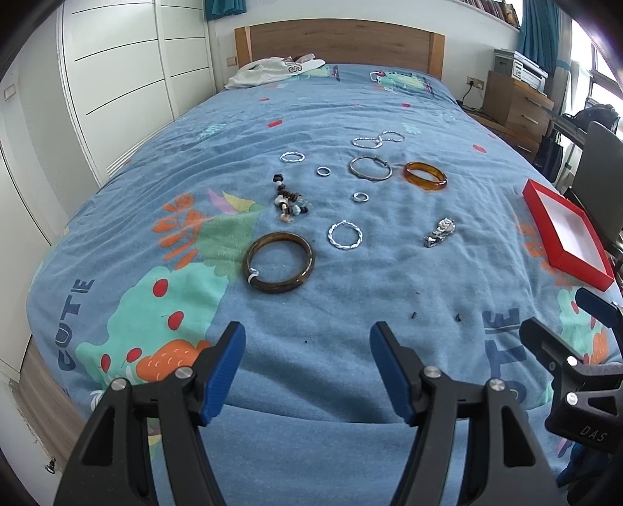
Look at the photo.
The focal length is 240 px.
(1) Find the distance between the white garment at (273, 72) and point (139, 332).
Solution: roughly 149.5 cm
(2) How much is the distance from the blue bedspread at (312, 311) to the silver watch at (440, 232)?
Solution: About 18.6 cm, straight-line.
(3) Please report the distance between the lens and the blue bedspread at (312, 311).
Solution: Roughly 21.3 cm.
